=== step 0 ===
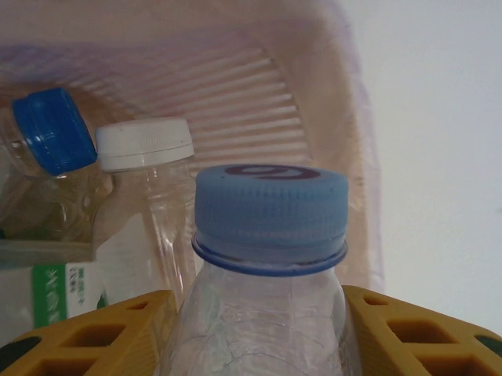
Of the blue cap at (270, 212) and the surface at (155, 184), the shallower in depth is the blue cap at (270, 212).
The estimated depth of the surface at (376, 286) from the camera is 32.0 cm.
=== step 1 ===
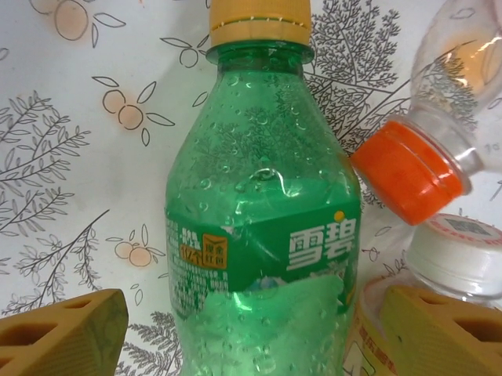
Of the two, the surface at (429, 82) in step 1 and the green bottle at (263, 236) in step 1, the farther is the surface at (429, 82) in step 1.
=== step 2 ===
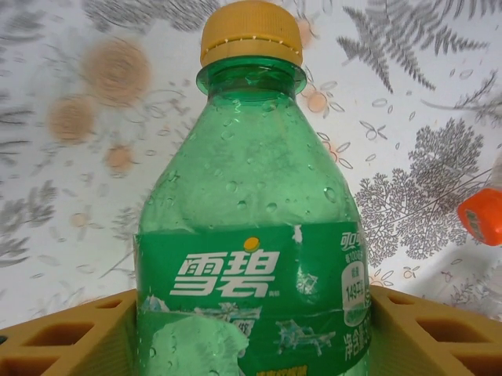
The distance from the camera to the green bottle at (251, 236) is 6.6 cm.
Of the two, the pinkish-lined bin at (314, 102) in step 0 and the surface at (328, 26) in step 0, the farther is the pinkish-lined bin at (314, 102) in step 0.
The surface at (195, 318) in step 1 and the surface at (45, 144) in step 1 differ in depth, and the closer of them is the surface at (195, 318) in step 1.
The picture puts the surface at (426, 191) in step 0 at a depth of 27.3 cm.
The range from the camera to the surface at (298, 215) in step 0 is 6.0 cm.
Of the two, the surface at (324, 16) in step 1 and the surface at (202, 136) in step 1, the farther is the surface at (324, 16) in step 1.
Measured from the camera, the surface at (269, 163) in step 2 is 7.6 cm away.
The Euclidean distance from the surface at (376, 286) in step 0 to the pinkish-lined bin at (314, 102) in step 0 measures 27.0 cm.
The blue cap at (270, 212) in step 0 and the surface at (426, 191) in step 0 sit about 26.5 cm from each other.
